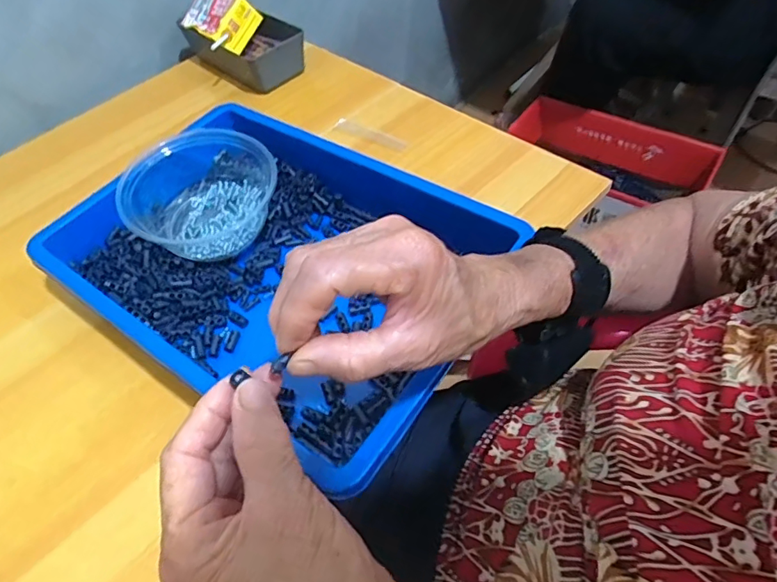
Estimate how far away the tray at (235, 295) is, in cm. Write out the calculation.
Edges: (45, 225), (372, 480)
True size ≈ 36.4 cm
Size in the image = √((372 - 45)² + (480 - 225)²) = 415 px
Focal length ≈ 510 px
Distance from the camera = focal length × true size / size in the image = 510 × 36.4 / 415 = 44.7 cm
